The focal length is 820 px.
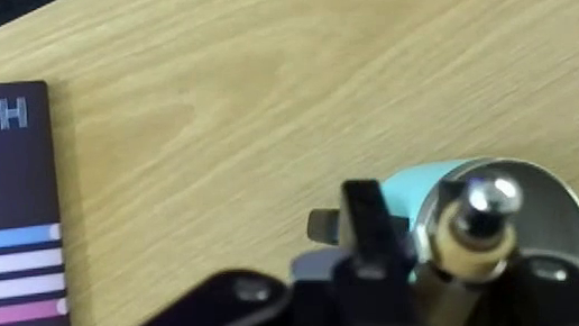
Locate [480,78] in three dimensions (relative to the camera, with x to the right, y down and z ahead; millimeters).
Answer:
(120, -54, 521)

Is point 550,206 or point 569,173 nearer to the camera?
point 550,206

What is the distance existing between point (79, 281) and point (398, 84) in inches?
8.84

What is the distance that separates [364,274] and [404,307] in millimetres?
12

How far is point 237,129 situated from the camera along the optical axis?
490 millimetres

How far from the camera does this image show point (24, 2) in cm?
125.8

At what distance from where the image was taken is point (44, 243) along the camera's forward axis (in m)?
0.453

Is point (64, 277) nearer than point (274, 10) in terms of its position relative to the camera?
Yes

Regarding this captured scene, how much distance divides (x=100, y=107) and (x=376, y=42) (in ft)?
0.566

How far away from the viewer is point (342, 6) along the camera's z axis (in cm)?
50.6

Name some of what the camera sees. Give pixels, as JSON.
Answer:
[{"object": "cup", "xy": [420, 184]}]

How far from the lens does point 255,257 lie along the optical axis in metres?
0.487

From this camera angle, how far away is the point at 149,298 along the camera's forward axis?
1.556ft

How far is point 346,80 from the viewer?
1.654 ft

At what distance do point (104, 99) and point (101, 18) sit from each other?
0.048 metres

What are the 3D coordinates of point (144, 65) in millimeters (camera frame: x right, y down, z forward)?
(-86, -57, 482)

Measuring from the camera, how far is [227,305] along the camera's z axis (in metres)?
0.116

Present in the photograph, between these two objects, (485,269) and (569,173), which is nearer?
(485,269)
